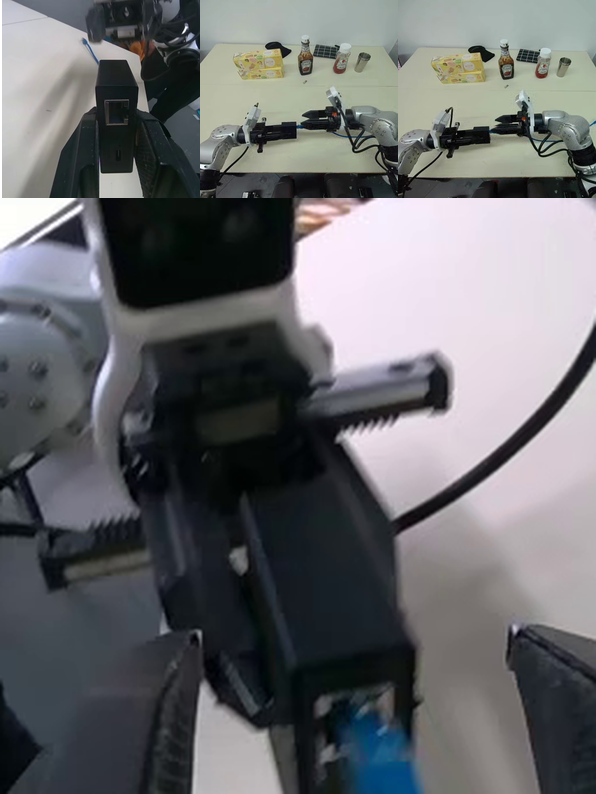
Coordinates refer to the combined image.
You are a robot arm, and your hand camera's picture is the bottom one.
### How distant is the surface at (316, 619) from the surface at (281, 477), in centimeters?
Measured point to point, the surface at (281, 477) and the surface at (316, 619) are 5.5 centimeters apart.

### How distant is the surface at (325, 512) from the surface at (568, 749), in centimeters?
Measured point to point, the surface at (568, 749) and the surface at (325, 512) are 9.2 centimeters apart.

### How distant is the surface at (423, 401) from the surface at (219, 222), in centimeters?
Measured point to point, the surface at (219, 222) and the surface at (423, 401) are 6.5 centimeters apart.

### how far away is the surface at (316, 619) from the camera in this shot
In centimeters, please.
The distance between the lens and the surface at (316, 619) is 14.4 centimeters.

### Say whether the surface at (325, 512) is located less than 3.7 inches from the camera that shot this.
No.

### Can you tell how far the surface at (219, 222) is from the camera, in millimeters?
The surface at (219, 222) appears at a camera distance of 170 millimeters.

